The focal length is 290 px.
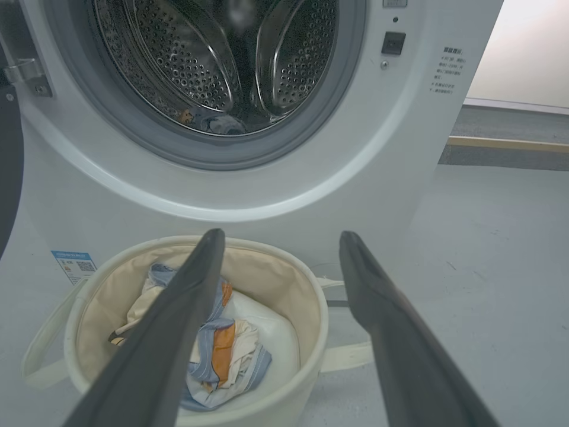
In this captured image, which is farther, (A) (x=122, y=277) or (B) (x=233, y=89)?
(B) (x=233, y=89)

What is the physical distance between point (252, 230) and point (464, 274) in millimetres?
575

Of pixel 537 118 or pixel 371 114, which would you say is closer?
pixel 371 114

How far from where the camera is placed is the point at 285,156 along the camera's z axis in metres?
0.41

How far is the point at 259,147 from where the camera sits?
1.301ft

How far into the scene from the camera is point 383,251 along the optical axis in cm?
50.1

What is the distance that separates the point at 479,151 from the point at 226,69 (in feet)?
3.40

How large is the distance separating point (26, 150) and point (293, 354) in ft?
1.48

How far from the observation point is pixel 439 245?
2.610 ft

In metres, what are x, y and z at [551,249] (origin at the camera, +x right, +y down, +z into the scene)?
(0.767, 0.104, 0.803)

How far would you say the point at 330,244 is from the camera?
1.603 feet

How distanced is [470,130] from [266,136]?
1.14 metres

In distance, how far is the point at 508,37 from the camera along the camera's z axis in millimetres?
1222

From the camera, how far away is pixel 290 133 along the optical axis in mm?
382

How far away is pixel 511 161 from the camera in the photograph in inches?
45.90

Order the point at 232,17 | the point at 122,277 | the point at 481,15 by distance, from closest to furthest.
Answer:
the point at 481,15, the point at 122,277, the point at 232,17

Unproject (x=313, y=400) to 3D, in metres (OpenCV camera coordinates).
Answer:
(0.047, 0.308, 0.477)

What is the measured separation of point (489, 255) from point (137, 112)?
886 mm

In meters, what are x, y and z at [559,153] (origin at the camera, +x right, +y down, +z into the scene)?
(1.137, -0.249, 1.143)

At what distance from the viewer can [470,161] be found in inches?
46.01

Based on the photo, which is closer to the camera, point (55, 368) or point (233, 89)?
point (55, 368)

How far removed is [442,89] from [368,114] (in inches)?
3.43

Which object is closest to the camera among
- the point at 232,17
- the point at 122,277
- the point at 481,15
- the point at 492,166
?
the point at 481,15
